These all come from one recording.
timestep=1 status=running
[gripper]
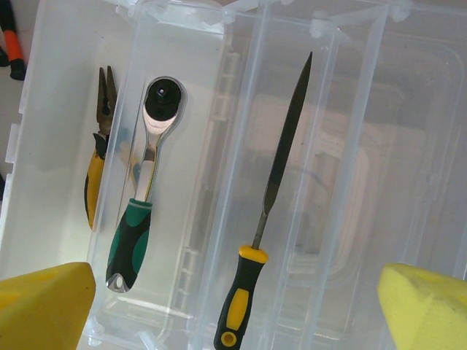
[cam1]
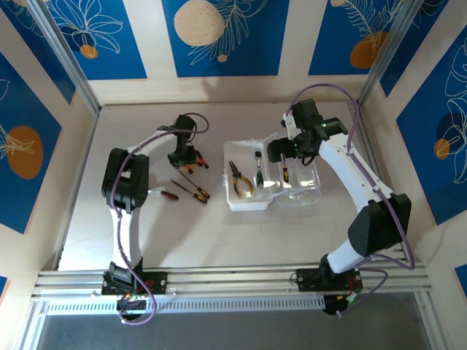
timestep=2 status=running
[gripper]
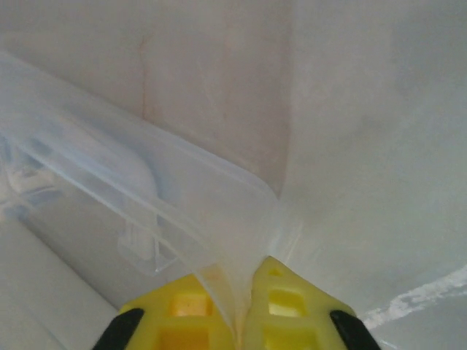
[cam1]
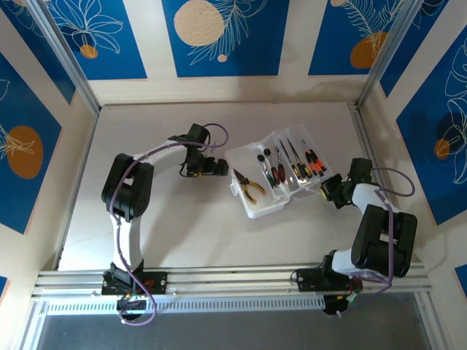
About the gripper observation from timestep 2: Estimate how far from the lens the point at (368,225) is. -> 0.093 m
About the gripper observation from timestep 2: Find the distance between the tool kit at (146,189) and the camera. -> 0.150 m
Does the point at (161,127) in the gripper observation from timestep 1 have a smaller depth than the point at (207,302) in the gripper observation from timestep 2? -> nope
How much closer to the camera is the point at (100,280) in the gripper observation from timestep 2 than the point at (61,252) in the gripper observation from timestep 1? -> 0.083 m
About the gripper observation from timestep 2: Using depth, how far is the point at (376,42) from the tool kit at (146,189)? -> 0.120 m
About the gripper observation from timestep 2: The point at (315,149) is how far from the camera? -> 0.094 m
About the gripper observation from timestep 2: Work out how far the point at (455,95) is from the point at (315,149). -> 0.038 m
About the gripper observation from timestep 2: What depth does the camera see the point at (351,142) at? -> 0.087 m
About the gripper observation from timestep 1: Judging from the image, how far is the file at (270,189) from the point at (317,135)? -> 0.125 m
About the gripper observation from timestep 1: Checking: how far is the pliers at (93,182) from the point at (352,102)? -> 0.259 m
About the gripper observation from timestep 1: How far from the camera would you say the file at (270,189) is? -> 0.163 m
